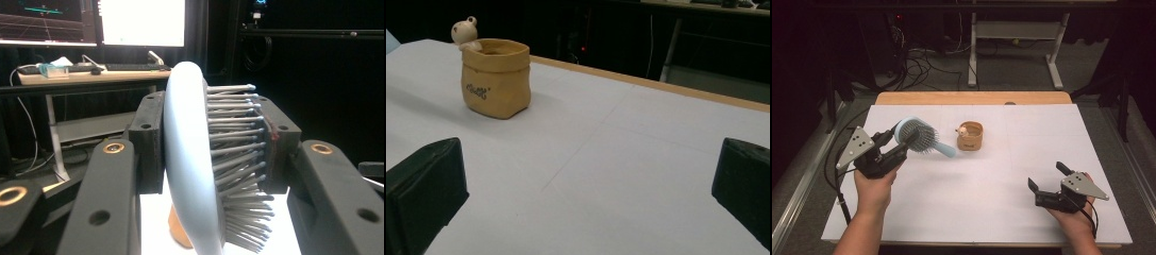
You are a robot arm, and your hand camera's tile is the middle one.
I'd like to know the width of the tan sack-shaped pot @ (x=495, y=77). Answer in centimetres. 7.9 cm
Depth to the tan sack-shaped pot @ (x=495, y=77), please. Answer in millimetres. 275 mm
